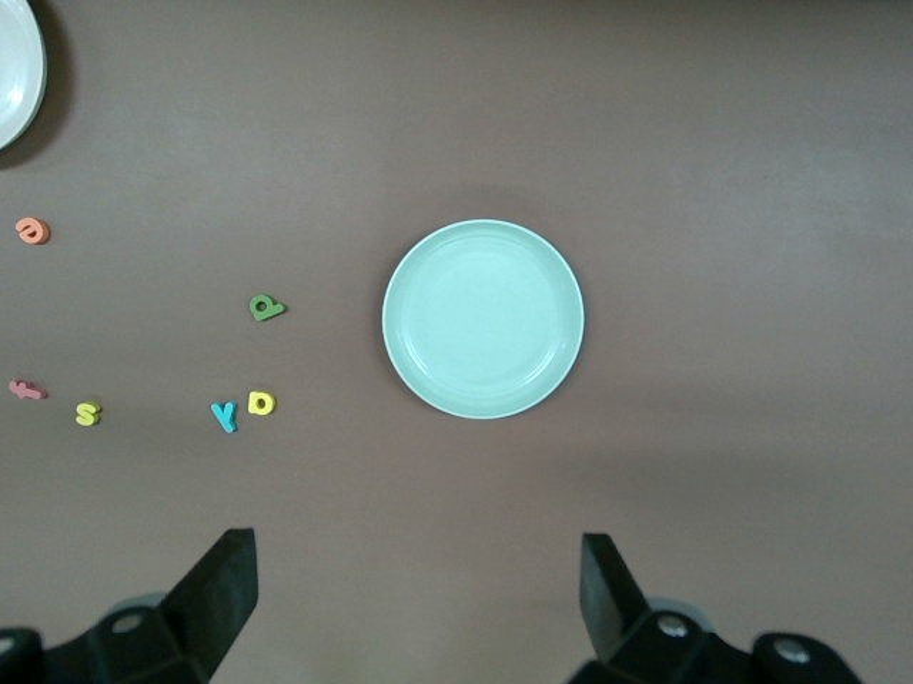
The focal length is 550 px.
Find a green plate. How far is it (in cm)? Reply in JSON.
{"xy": [482, 302], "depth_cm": 55.8}
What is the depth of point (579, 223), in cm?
54.9
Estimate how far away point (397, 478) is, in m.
0.595
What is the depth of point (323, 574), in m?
0.616
